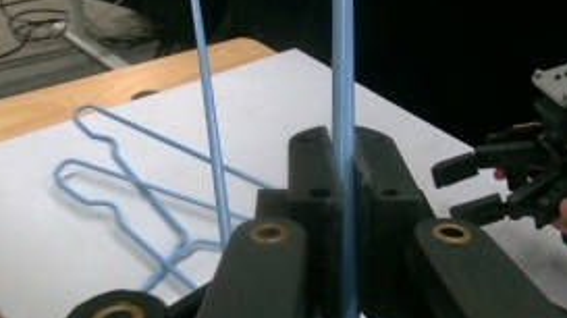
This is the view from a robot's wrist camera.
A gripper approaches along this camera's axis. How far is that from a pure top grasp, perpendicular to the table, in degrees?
54
